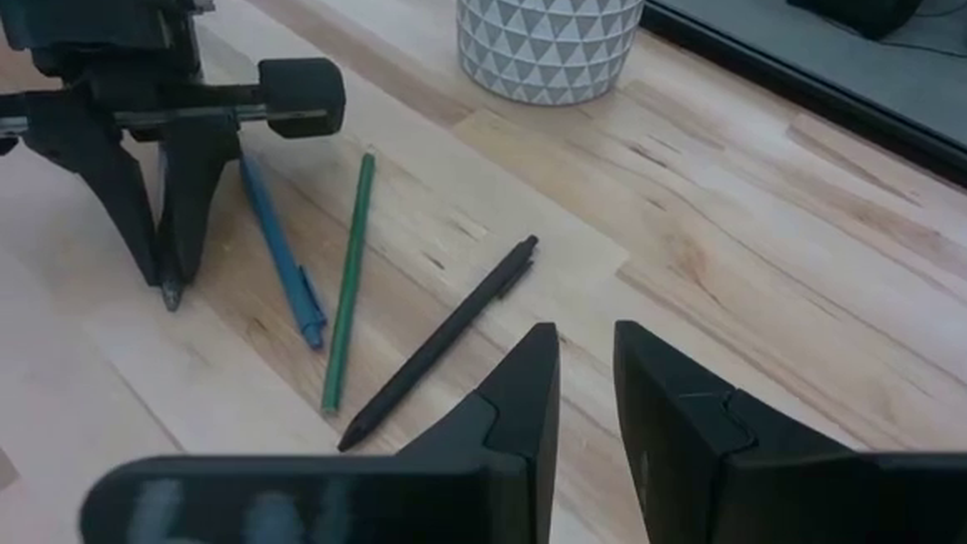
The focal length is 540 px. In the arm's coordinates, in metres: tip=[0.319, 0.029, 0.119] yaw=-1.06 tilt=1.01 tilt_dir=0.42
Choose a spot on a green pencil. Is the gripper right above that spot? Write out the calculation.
Green pencil: at (357, 238)
Where the gripper would land: (511, 497)
Error right in the image ≈ -0.088 m
Error up in the image ≈ 0.128 m
Image right, in the arm's axes = (cos(yaw), sin(yaw)) = (cos(-1.06), sin(-1.06)) = (0.489, -0.872)
Image up, in the arm's axes = (-sin(yaw), cos(yaw)) = (0.872, 0.489)
Move = error right × image right + error up × image up = -0.088 × (0.489, -0.872) + 0.128 × (0.872, 0.489) = (0.069, 0.139) m
Target = tip + move = (0.319, 0.029) + (0.069, 0.139) = (0.388, 0.168) m
Length of the move = √(0.069² + 0.139²) = 0.155 m
Lined up (within 0.02 m)? 0.155 ≥ 0.02, so no
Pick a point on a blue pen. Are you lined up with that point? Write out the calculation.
Blue pen: at (293, 276)
Where the gripper would land: (511, 497)
Error right in the image ≈ -0.114 m
Error up in the image ≈ 0.099 m
Image right, in the arm's axes = (cos(yaw), sin(yaw)) = (cos(-1.06), sin(-1.06)) = (0.489, -0.872)
Image up, in the arm's axes = (-sin(yaw), cos(yaw)) = (0.872, 0.489)
Move = error right × image right + error up × image up = -0.114 × (0.489, -0.872) + 0.099 × (0.872, 0.489) = (0.031, 0.148) m
Target = tip + move = (0.319, 0.029) + (0.031, 0.148) = (0.350, 0.177) m
Length of the move = √(0.031² + 0.148²) = 0.151 m
Lined up (within 0.02 m)? 0.151 ≥ 0.02, so no
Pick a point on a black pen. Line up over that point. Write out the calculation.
Black pen: at (516, 263)
Where the gripper would land: (511, 497)
Error right in the image ≈ -0.001 m
Error up in the image ≈ 0.116 m
Image right, in the arm's axes = (cos(yaw), sin(yaw)) = (cos(-1.06), sin(-1.06)) = (0.489, -0.872)
Image up, in the arm's axes = (-sin(yaw), cos(yaw)) = (0.872, 0.489)
Move = error right × image right + error up × image up = -0.001 × (0.489, -0.872) + 0.116 × (0.872, 0.489) = (0.101, 0.058) m
Target = tip + move = (0.319, 0.029) + (0.101, 0.058) = (0.420, 0.087) m
Length of the move = √(0.101² + 0.058²) = 0.116 m
Already lined up (within 0.02 m)? 0.116 ≥ 0.02, so no
